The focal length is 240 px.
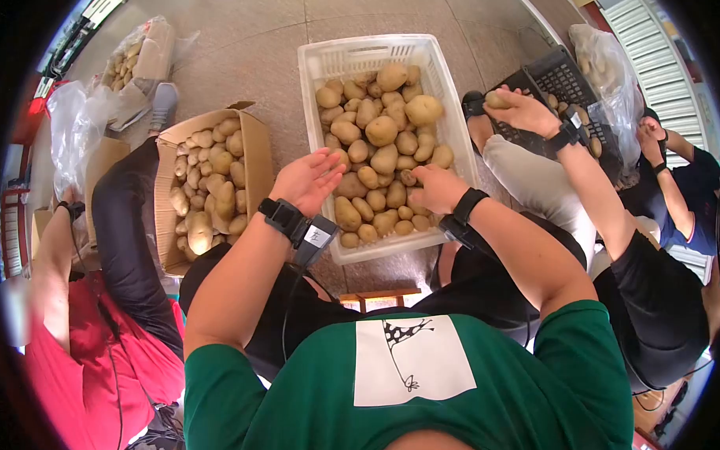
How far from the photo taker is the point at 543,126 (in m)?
0.263

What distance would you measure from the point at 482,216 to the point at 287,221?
0.872 ft

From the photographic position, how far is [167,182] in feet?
1.722

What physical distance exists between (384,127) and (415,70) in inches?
8.33

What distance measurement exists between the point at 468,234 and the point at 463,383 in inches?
9.06

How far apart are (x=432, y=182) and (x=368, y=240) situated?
0.180m

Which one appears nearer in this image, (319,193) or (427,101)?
(319,193)

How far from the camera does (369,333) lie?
277mm

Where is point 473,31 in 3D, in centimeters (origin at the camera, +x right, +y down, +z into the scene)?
(46.2, -81.1, 67.7)

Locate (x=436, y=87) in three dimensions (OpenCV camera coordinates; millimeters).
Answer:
(181, -333, 492)

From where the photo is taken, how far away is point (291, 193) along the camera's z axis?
0.974 feet

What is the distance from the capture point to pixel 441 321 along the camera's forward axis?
0.278 meters

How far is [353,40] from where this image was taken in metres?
0.409

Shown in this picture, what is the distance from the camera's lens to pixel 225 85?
647mm

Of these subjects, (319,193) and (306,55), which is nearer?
(319,193)

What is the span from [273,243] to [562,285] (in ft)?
1.188

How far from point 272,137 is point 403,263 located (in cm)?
55.6

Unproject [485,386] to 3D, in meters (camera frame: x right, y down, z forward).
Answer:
(0.116, 0.149, 0.164)

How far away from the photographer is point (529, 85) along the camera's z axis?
429 mm

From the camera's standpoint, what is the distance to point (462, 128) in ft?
1.418
